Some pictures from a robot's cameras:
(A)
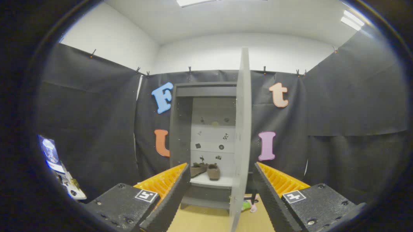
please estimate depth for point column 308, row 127 Approximately 36.1 inches.
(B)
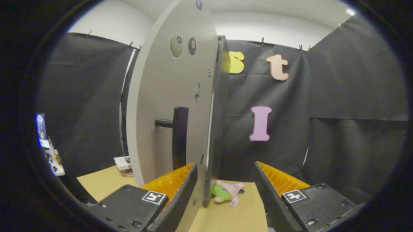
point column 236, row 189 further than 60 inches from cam Nope.
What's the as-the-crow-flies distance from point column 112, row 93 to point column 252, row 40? Approximately 59.2 inches.
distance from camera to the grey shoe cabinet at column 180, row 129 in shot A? Approximately 31.2 inches.
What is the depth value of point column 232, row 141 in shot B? Approximately 38.8 inches.
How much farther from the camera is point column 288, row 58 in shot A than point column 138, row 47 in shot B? 10.0 inches.
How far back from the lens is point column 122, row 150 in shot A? Approximately 43.0 inches.
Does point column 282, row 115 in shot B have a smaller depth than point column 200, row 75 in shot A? Yep.
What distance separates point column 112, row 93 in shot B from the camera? Approximately 41.6 inches.
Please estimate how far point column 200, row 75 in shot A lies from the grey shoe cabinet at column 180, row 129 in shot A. Approximately 28.6 inches.
